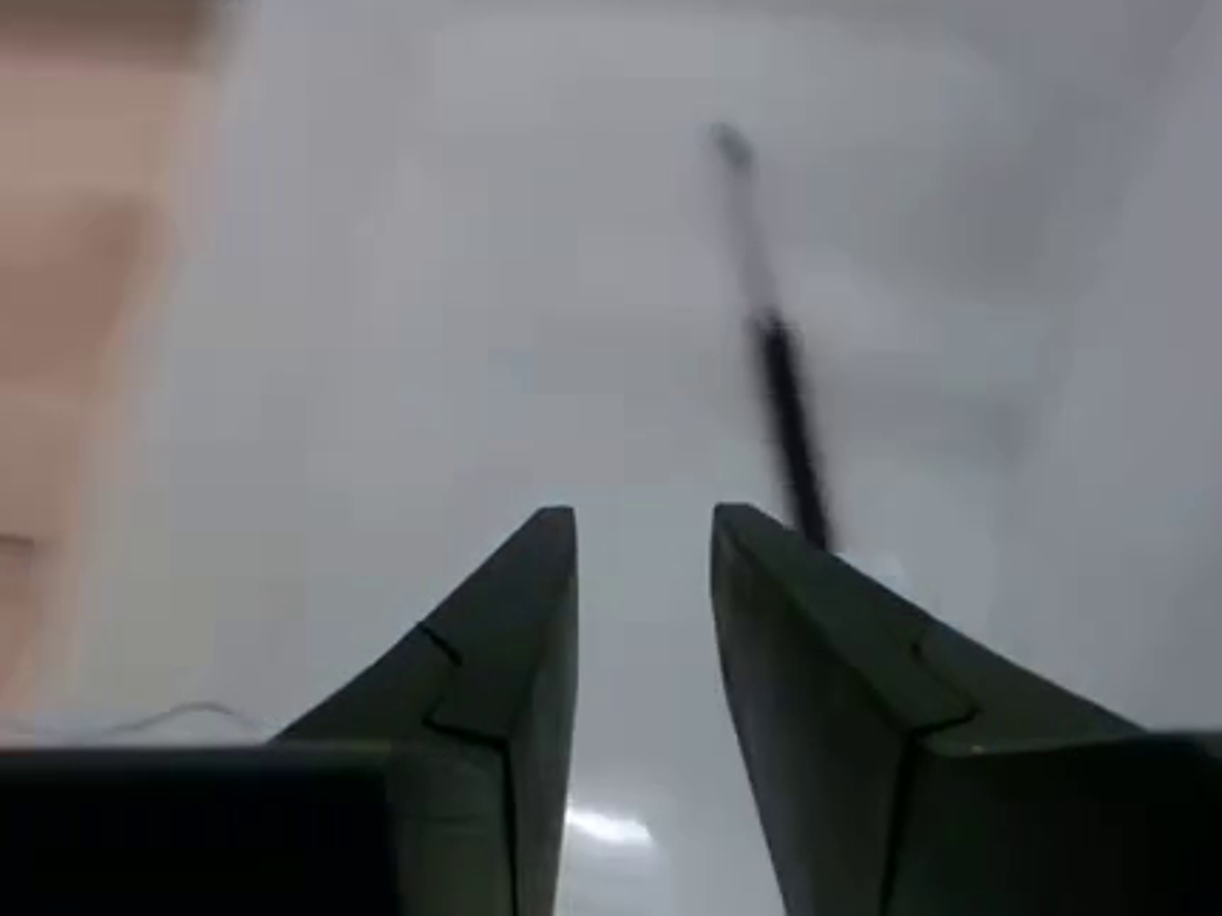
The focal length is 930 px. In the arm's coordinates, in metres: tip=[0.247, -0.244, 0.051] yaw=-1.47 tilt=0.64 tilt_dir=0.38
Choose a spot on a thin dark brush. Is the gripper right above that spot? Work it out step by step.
Thin dark brush: at (772, 384)
Where the gripper would land: (698, 589)
Offset right in the image ~ 0.015 m
Offset up in the image ~ 0.037 m
Image right, in the arm's axes = (cos(yaw), sin(yaw)) = (cos(-1.47), sin(-1.47)) = (0.101, -0.995)
Image up, in the arm's axes = (-sin(yaw), cos(yaw)) = (0.995, 0.101)
Move = offset right * image right + offset up * image up = 0.015 * (0.101, -0.995) + 0.037 * (0.995, 0.101) = (0.038, -0.011) m
Goal = tip + move = (0.247, -0.244) + (0.038, -0.011) = (0.285, -0.255) m
Distance to move = sqrt(0.038**2 + (-0.011)**2) = 0.040 m
Lined up (within 0.02 m)? 0.040 >= 0.02, so no
